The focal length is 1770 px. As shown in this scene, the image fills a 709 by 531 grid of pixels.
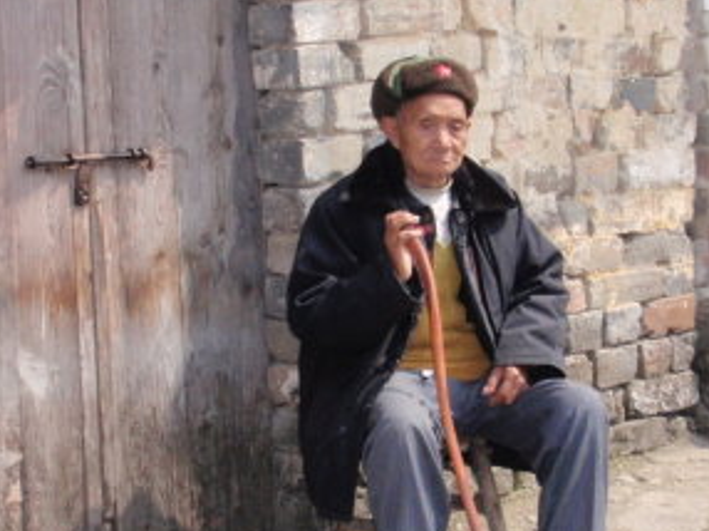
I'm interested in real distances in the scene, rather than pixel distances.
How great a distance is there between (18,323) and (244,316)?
708mm

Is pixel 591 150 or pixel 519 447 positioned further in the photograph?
pixel 591 150

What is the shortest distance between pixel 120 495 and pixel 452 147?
1.35 metres

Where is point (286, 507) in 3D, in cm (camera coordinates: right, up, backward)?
(-19, -68, -499)

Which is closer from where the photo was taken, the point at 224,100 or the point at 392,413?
the point at 392,413

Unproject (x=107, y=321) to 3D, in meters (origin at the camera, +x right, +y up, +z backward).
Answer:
(-0.66, -0.15, -4.77)

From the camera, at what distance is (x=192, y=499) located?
4.96m

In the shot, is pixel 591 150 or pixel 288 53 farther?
pixel 591 150

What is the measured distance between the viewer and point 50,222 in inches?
183

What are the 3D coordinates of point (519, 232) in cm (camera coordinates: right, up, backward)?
(43, 9, -455)

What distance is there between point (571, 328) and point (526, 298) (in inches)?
47.7

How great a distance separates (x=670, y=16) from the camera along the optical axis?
6067 millimetres

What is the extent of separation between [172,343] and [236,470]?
1.42 ft

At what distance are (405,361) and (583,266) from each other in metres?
1.41

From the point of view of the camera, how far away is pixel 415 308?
423 centimetres

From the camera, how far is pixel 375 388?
4283mm

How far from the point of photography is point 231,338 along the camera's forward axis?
5012mm

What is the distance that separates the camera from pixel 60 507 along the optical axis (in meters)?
4.70

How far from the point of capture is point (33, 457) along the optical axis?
4.64 metres

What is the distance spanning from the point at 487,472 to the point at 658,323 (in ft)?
5.36

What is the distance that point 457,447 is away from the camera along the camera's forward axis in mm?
4166
